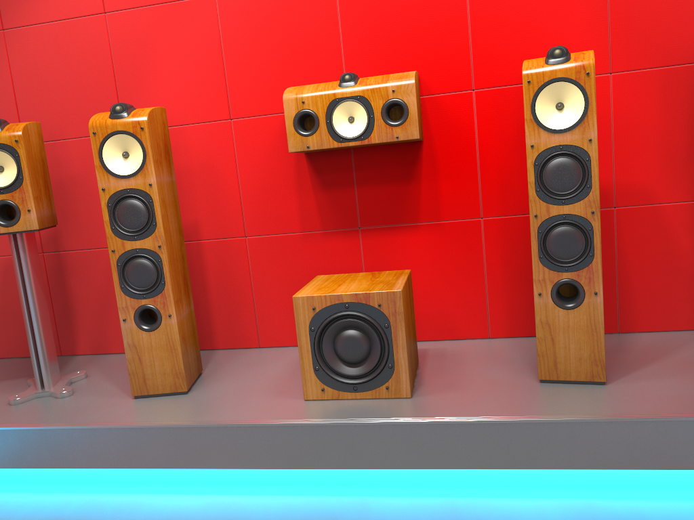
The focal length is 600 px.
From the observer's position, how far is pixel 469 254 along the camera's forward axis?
2.44 m

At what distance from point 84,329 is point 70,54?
4.07 ft

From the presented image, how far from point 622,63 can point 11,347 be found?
297 cm

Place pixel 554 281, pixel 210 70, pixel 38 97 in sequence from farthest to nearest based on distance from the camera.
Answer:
pixel 38 97, pixel 210 70, pixel 554 281

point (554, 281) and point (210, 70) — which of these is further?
point (210, 70)

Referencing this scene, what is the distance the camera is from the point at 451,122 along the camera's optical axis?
236 centimetres

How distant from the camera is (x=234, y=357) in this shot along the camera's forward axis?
258 centimetres

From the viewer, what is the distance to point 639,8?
217cm

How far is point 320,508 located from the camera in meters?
1.82

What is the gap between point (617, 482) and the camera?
5.88 ft

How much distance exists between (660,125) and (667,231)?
40cm

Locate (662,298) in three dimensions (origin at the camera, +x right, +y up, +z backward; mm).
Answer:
(1223, -151, -2329)

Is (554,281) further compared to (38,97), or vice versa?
(38,97)

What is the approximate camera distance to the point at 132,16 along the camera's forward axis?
253cm

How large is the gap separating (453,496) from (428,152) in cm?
129

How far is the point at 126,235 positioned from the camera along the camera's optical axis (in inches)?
82.4

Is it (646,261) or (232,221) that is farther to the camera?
(232,221)

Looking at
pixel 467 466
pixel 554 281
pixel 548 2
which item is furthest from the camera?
pixel 548 2

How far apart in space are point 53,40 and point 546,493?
2.62 meters

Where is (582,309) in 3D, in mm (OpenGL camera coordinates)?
(733, -153, -1872)

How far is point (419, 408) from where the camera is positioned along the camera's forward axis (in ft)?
6.09

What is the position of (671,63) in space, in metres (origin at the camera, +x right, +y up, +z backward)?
(1.18, 0.72, -2.19)

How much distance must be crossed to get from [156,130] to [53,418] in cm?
107
